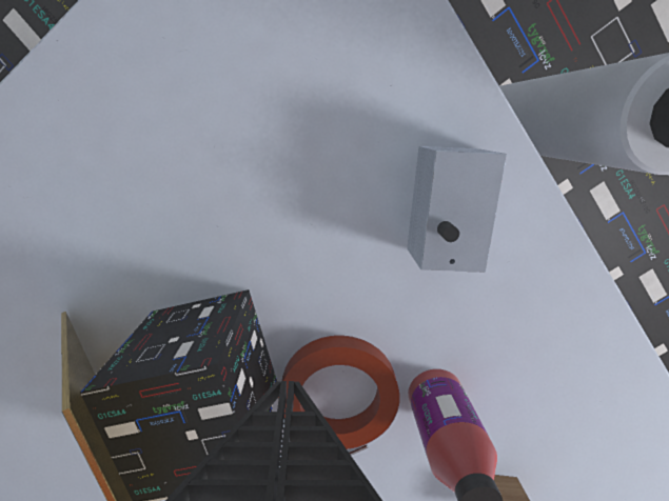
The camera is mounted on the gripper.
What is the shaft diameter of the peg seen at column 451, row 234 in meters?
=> 0.01
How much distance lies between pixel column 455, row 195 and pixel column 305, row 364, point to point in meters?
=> 0.20
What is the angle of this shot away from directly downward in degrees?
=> 16
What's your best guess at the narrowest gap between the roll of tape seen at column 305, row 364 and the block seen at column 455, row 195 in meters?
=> 0.10
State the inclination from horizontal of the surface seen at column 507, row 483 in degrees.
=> 90
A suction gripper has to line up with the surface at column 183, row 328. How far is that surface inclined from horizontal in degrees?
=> 90
